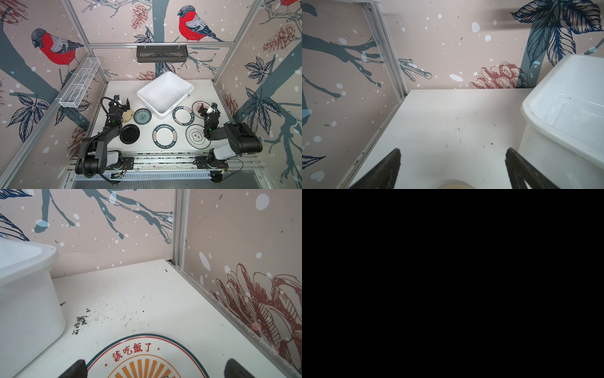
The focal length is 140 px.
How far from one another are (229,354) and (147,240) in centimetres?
40.2

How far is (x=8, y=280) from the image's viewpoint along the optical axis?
15.5 centimetres

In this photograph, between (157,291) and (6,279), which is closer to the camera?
(6,279)

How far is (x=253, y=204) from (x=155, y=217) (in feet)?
0.96

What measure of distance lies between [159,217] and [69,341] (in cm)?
41.8

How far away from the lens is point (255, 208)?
0.24 meters

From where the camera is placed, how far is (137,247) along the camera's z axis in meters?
0.51

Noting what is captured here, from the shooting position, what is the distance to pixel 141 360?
0.718ft

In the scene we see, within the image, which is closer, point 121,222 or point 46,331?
point 46,331

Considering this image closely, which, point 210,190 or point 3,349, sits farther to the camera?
point 210,190

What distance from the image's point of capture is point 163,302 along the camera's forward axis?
33.2 cm

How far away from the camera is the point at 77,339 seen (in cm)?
25.8

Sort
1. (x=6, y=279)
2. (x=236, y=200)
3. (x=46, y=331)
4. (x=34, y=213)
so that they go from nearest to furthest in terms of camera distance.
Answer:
(x=6, y=279), (x=46, y=331), (x=236, y=200), (x=34, y=213)

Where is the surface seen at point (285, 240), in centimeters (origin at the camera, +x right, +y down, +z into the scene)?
(20.9, -6.3, 21.1)

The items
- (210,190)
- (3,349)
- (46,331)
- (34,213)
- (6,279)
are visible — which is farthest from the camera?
(34,213)

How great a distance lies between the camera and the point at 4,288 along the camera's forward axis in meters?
0.16

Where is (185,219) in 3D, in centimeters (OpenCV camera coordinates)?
(11.6, -19.8, 46.4)

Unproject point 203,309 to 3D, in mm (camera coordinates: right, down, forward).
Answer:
(116, 55, 307)

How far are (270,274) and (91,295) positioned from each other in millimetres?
386

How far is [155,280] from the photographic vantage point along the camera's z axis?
0.41 m

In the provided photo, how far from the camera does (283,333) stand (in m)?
0.24

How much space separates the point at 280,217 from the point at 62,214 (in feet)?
1.60

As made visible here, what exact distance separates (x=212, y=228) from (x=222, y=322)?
0.22m
